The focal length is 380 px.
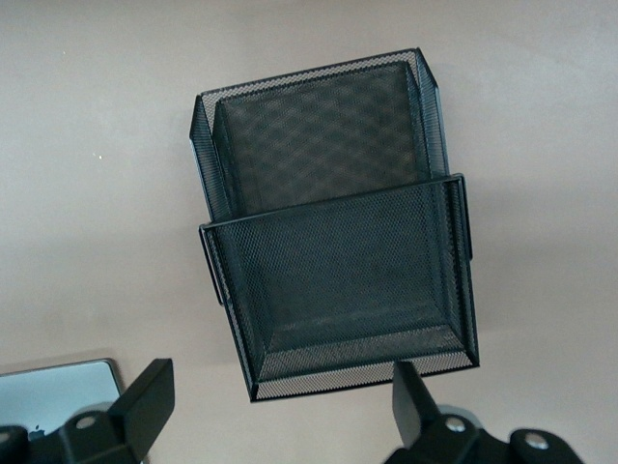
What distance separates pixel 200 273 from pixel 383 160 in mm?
297

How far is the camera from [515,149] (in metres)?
0.478

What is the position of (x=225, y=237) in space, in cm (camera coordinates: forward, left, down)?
(38.6, 8.9, 0.4)

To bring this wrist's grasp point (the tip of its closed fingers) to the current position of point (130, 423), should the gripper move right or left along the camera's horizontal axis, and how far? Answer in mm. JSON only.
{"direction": "left", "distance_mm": 45}

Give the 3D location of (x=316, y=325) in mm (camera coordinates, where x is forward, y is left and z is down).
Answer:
(535, -7, 131)

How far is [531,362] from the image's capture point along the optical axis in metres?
0.545

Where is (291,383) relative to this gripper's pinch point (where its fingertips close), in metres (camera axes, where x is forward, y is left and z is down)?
(0.250, 0.012, 0.106)

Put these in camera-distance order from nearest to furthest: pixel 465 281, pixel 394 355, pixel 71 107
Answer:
pixel 465 281 → pixel 394 355 → pixel 71 107

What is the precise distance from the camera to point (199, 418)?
58.6cm

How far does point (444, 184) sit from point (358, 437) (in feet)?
1.415

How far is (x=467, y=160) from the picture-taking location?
1.587 ft

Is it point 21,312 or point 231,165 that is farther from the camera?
point 21,312

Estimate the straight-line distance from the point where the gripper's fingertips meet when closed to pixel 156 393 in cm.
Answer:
5.4

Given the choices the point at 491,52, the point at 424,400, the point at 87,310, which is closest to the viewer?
the point at 424,400

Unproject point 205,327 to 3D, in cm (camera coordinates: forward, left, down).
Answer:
(55.0, 15.7, 13.8)

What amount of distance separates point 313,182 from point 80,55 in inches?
13.27

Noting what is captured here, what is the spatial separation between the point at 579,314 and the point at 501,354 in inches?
4.76

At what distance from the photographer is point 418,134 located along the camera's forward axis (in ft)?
1.523

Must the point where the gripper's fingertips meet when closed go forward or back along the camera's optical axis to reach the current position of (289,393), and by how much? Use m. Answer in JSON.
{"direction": "forward", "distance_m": 0.237}

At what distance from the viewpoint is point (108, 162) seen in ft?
1.641

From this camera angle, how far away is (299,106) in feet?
1.557

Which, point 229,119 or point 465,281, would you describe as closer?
point 465,281

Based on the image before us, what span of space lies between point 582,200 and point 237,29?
49.8 centimetres

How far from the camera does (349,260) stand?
51.1cm

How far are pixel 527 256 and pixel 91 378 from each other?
0.667 m

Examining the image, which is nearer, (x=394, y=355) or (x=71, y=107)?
(x=394, y=355)

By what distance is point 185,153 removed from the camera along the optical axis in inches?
19.46
